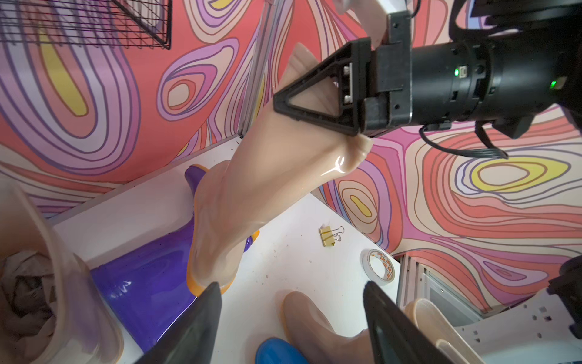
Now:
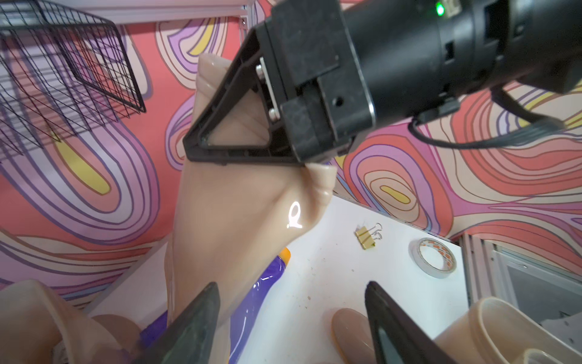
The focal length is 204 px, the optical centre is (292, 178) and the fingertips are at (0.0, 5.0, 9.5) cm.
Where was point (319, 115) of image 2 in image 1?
[383, 110]
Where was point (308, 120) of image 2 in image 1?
[377, 110]
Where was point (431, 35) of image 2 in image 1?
[448, 84]
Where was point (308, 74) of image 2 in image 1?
[386, 88]
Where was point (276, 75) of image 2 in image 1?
[357, 76]
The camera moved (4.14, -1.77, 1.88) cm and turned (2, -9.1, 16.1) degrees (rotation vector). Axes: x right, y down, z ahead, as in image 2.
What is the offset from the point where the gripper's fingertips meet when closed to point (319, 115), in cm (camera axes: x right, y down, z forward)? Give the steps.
Match in image 1: (383, 110)
Lens distortion: small
With the camera's turn undone = (383, 110) rotated by (-2, 9.1, -16.1) degrees = (399, 84)
Parallax in x = 399 - 319 = 80 px
Pixels from centre = 399 - 292 = 107 px
Depth = (focal length × move right - pixels from centre × move ahead) / parallax = (204 × 4.14 - 107 × 1.88) / 80 = (844.56 - 201.16) / 80 = 643.4 / 80 = 8.0 cm
Right of the camera ≈ 1.1 cm
Down from the camera ≈ -2.3 cm
From the fingertips = (right, down, depth) - fingertips = (1.1, -2.3, 8.0) - (0.0, 5.0, 9.5) = (1.1, -7.3, -1.5) cm
Would the fingertips close on that exact spot? no
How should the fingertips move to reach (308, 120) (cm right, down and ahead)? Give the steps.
Match in image 1: (377, 110)
Lens distortion: small
With the camera's turn undone = (377, 110) rotated by (-2, 9.1, -16.1) degrees = (393, 86)
Parallax in x = 393 - 308 = 85 px
Pixels from centre = 393 - 292 = 101 px
Depth = (focal length × move right - pixels from centre × move ahead) / parallax = (204 × 4.14 - 101 × 1.88) / 85 = (844.56 - 189.88) / 85 = 654.68 / 85 = 7.7 cm
Right of the camera = (x - centre x) × depth / focal length = (308 - 292) × 7.7 / 204 = 0.6 cm
Down from the camera = (y - centre y) × depth / focal length = (120 - 178) × 7.7 / 204 = -2.2 cm
From the fingertips = (right, down, depth) - fingertips = (0.6, -2.2, 7.7) - (0.0, 5.0, 9.5) = (0.6, -7.2, -1.8) cm
Would the fingertips close on that exact spot? no
